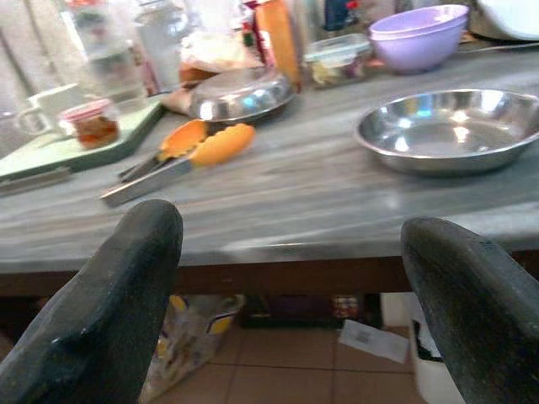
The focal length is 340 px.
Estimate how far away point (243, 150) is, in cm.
44.1
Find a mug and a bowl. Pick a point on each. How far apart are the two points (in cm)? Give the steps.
Mug: at (49, 103), depth ~ 64.0 cm
Bowl: at (242, 94), depth ~ 50.7 cm
Gap across the image ~ 38.2 cm
Depth gap = 64.0 - 50.7 = 13.3 cm
Total distance = sqrt(gap across the image**2 + depth gap**2) = sqrt(38.2**2 + 13.3**2) = 40.4 cm
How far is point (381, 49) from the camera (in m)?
0.564
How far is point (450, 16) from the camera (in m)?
0.568
